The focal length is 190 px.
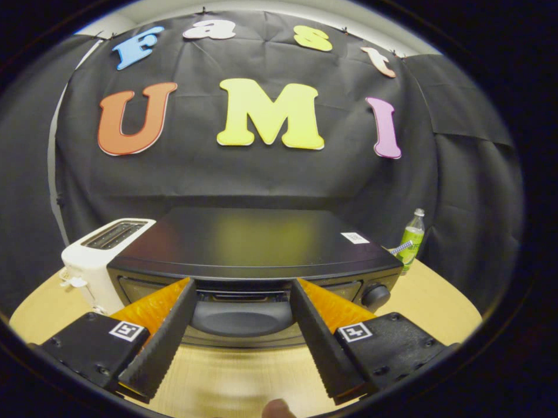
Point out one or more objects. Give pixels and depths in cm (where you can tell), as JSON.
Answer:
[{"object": "oven", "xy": [253, 244], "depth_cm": 20.8}, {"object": "white toaster", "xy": [100, 262], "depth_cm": 14.3}, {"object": "handle", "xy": [243, 318]}, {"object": "round knob", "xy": [375, 295], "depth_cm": 16.3}, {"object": "green bottle", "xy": [415, 237]}, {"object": "small white sticker", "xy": [355, 237], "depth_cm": 24.4}]

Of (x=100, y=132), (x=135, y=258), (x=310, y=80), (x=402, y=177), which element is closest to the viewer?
(x=135, y=258)

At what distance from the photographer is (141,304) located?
0.258 ft

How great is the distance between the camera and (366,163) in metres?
0.63

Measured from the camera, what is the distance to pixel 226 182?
1.747 feet

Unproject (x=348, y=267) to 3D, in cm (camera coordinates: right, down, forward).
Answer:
(7.0, 6.4, 16.9)

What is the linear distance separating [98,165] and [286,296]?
2.298 ft

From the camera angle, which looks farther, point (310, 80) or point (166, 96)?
point (310, 80)

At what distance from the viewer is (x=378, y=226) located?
71.4 cm

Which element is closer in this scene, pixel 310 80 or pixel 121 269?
pixel 121 269

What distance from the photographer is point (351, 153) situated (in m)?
0.61

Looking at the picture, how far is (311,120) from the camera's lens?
0.57 m

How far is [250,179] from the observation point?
1.805 ft

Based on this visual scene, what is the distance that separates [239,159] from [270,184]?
5.02 inches

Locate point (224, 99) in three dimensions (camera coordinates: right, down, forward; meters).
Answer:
(-0.155, -0.405, 0.485)

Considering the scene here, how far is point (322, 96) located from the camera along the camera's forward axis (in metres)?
0.56

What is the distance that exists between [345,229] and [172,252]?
0.24 metres

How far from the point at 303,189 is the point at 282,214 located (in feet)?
0.92
